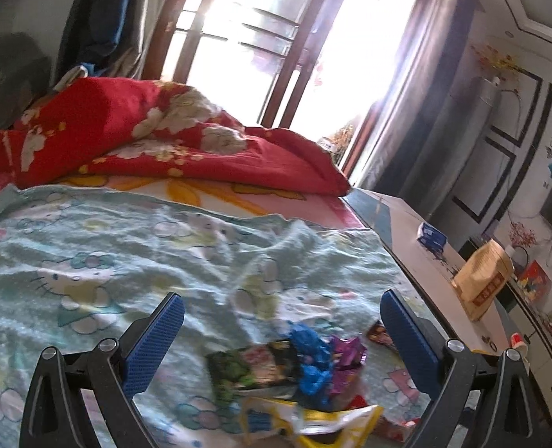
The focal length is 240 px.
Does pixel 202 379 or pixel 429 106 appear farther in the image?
pixel 429 106

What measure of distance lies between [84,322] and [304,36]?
1.704 m

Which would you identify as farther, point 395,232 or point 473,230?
point 473,230

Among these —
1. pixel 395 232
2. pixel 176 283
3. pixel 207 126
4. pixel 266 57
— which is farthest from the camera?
pixel 266 57

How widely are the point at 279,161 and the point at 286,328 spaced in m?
0.374

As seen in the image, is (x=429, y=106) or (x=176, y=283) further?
(x=429, y=106)

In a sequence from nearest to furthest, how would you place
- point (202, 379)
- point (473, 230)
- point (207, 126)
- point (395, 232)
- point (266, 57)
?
point (202, 379)
point (207, 126)
point (395, 232)
point (266, 57)
point (473, 230)

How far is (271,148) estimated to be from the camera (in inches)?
21.36

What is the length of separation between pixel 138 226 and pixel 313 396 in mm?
270

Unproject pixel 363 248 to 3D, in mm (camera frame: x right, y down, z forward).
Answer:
(157, 44, 413)

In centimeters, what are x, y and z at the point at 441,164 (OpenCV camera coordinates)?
(153.3, -56.6, 180.4)

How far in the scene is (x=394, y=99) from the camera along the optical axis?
61.57 inches

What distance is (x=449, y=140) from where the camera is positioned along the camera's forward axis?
67.21 inches

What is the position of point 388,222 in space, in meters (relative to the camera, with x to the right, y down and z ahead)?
(0.504, -0.009, 0.999)

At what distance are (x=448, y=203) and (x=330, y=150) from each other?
1.586m

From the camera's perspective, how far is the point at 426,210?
6.555ft

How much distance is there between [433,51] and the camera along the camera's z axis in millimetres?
1180

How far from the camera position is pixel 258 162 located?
475 millimetres

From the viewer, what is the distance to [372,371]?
0.211m

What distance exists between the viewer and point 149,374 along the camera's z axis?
6.7 centimetres

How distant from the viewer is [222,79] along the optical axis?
4.326 feet

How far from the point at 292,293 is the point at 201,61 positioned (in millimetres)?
1482

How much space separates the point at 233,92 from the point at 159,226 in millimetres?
1425
